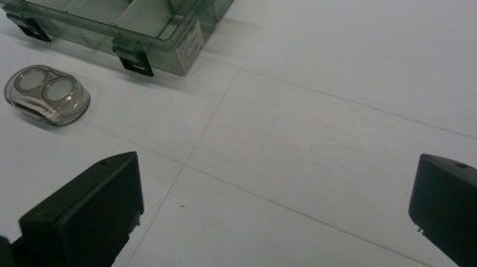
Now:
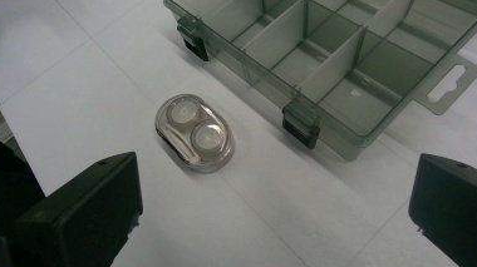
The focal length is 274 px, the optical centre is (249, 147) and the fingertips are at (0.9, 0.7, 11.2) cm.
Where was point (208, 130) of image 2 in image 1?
[57, 86]
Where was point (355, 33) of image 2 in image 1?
out of view
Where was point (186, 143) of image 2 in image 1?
[40, 103]
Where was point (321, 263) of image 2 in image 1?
[177, 150]
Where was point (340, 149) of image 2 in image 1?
[174, 70]
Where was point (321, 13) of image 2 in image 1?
out of view
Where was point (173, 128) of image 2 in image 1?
[25, 96]
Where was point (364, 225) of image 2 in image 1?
[202, 113]
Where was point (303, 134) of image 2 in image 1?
[137, 64]
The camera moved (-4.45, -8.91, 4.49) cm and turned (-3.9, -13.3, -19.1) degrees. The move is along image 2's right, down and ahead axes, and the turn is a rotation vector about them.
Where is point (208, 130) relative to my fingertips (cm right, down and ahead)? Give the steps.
Match in image 1: (57, 86)
Lens distortion: small
Corrected for the turn = (57, 86) rotated by (3.9, 13.3, 19.1) degrees = (165, 30)
Disparity in y = 30 − 130 = -100 px
Pixels from centre = 30 − 147 = -117 px
Depth = (focal length × move down − pixels from centre × move ahead) ÷ disparity = (274 × (-8.91) − (-117) × 4.49) ÷ (-100) = (-2441.34 − (-525.33)) ÷ (-100) = -1916.01 ÷ (-100) = 19.2 cm
Right of the camera = (x − centre x) × depth ÷ focal length = (208 − 249) × 19.2 ÷ 274 = -2.9 cm
Down from the camera = (y − centre y) × depth ÷ focal length = (130 − 147) × 19.2 ÷ 274 = -1.2 cm
From the fingertips = (right, down, depth) − fingertips = (-2.9, -1.2, 19.2) − (0.9, 0.7, 11.2) = (-3.8, -1.9, 8.0) cm
Would closing now pinch that exact spot? no
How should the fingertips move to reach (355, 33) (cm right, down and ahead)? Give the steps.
Match in image 1: out of view, so can't triangulate
Depth ≈ 16.9 cm
Right of the camera = (x − centre x) × depth ÷ focal length = (355 − 249) × 16.9 ÷ 274 = 6.5 cm
Down from the camera = (y − centre y) × depth ÷ focal length = (33 − 147) × 16.9 ÷ 274 = -7.0 cm
From the fingertips = (right, down, depth) − fingertips = (6.5, -7.0, 16.9) − (0.9, 0.7, 11.2) = (5.6, -7.7, 5.7) cm
Would closing now pinch that exact spot? no
